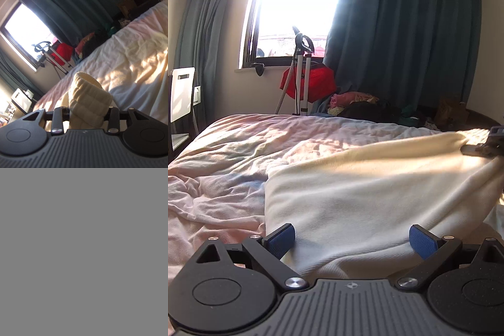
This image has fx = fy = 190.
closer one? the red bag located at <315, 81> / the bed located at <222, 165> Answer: I'd say the bed.
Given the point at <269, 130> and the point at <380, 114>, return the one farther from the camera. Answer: The farther one is the point at <380, 114>.
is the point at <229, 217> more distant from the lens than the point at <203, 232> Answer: yep
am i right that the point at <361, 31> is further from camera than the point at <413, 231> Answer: yep
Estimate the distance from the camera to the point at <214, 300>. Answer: Close to 4.2 centimetres.
